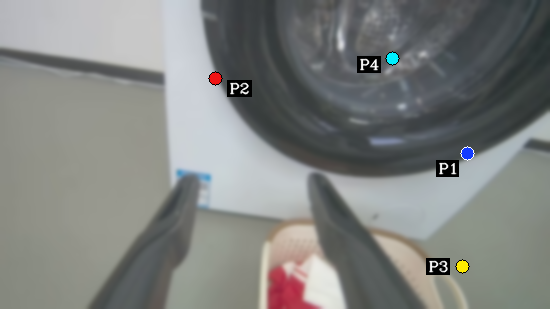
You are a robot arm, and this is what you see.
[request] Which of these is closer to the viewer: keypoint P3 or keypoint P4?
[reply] keypoint P4
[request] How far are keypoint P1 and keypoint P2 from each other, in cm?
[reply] 41.2
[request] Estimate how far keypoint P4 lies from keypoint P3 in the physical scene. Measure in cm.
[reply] 63.0
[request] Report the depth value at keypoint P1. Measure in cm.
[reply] 44.1
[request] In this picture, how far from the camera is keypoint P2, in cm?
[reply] 41.3
